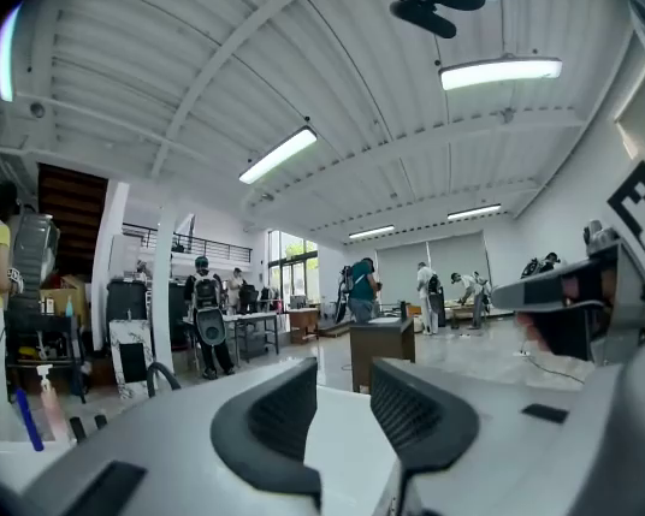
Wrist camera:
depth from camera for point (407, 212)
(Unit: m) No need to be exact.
I'd estimate 3.78 meters.
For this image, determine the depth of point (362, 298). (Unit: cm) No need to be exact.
The depth is 241 centimeters.
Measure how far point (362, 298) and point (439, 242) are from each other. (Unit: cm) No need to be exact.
~373 centimeters
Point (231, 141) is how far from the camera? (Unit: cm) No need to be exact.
I'd estimate 198 centimeters.
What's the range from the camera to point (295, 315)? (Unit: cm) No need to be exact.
It's roughly 407 centimeters from the lens.
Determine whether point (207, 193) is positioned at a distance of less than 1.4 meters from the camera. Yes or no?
no
